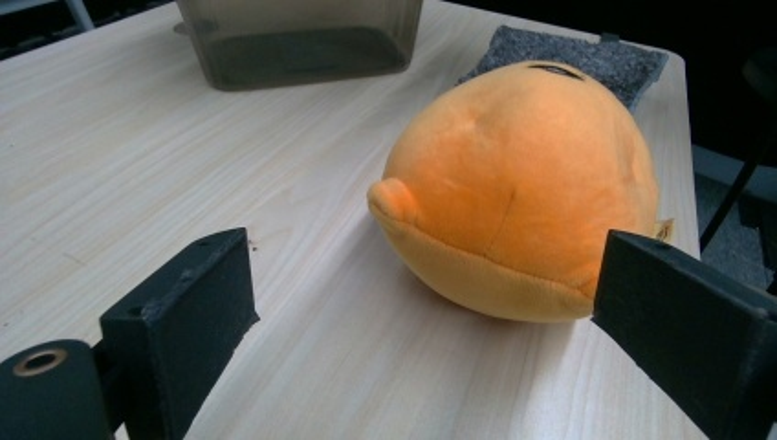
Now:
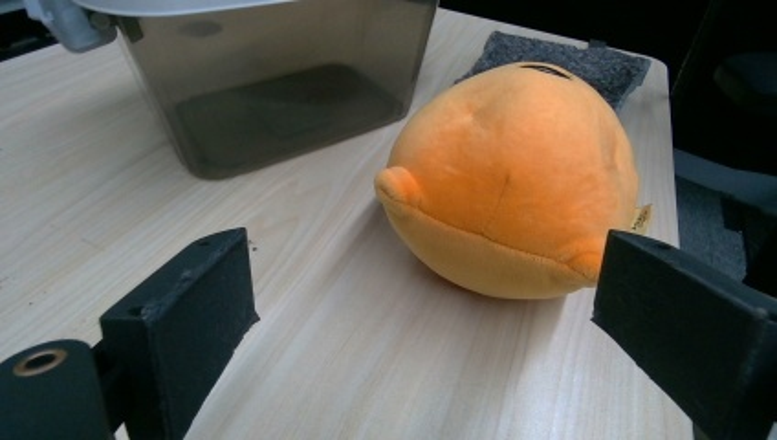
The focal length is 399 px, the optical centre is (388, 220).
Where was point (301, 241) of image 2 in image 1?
[294, 254]
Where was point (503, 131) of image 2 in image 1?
[507, 140]
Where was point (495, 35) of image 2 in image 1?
[502, 30]
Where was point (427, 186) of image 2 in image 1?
[425, 201]
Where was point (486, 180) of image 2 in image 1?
[489, 196]
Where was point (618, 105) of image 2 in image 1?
[633, 103]
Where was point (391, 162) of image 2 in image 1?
[386, 173]
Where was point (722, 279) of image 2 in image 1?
on the gripper
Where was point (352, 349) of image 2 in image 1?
[346, 374]
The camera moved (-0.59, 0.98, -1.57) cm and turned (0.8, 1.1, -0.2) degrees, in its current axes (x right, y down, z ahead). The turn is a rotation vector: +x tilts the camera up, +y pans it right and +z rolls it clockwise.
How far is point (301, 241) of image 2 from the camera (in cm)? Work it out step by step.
Same point in image 1: (294, 254)
Lens distortion: small
With the camera's turn undone = (294, 254) rotated by (-0.8, -1.1, 0.2) degrees = (286, 259)
Disparity in y = 259 - 241 = 18 px
Pixels from centre = 259 - 220 = 39 px
Depth = (focal length × move down - pixels from centre × move ahead) / disparity = (399 × 0.98 - 39 × (-1.57)) / 18 = (391.02 - (-61.23)) / 18 = 452.25 / 18 = 25.1 cm
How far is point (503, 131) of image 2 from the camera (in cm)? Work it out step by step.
Same point in image 1: (507, 140)
Lens distortion: small
With the camera's turn undone = (507, 140) rotated by (-0.8, -1.1, 0.2) degrees = (499, 147)
Disparity in y = 147 - 131 = 16 px
Pixels from centre = 147 - 220 = -73 px
Depth = (focal length × move down - pixels from centre × move ahead) / disparity = (399 × 0.98 - (-73) × (-1.57)) / 16 = (391.02 - 114.61) / 16 = 276.41 / 16 = 17.3 cm
